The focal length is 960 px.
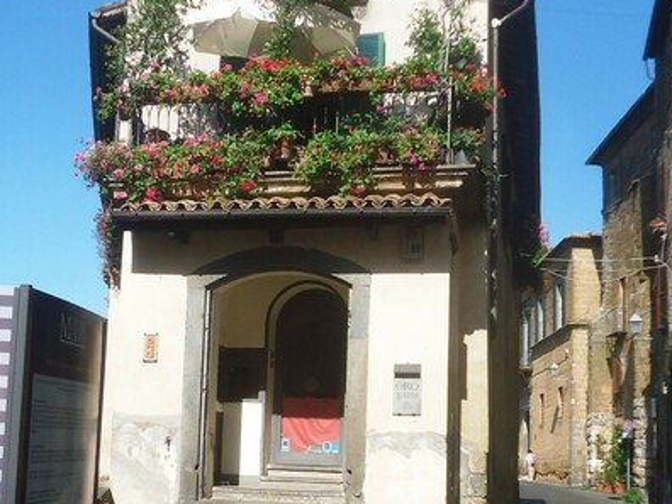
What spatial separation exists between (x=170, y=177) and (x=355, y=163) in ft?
7.35

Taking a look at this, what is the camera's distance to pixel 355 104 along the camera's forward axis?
39.4 ft

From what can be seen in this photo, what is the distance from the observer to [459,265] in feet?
39.8

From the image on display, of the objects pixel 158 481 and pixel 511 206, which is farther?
pixel 511 206

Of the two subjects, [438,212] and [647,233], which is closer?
[438,212]

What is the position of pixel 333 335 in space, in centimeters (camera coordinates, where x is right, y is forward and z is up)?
(-4, 1302, -114)

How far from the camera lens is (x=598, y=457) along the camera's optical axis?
31163 millimetres

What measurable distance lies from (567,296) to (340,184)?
24384 millimetres

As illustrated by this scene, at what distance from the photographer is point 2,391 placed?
2780 millimetres

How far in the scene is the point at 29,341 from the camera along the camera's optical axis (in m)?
2.81

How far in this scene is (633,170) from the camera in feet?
92.8

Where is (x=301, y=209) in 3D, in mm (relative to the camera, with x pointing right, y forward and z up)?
(-410, 11030, 474)

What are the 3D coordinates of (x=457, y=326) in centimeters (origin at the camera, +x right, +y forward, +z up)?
(146, 1174, -92)

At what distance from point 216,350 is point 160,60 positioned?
3.90 m

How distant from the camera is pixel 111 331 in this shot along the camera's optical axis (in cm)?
1179

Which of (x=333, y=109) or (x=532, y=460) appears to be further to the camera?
(x=532, y=460)

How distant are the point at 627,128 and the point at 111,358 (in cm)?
2112

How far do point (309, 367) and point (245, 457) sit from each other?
4.93 feet

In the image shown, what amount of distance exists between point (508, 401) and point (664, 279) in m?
5.97

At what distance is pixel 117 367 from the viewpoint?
11.5 meters

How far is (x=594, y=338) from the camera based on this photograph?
105ft

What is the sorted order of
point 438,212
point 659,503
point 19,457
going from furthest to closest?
point 659,503
point 438,212
point 19,457

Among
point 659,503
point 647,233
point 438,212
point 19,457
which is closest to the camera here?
point 19,457
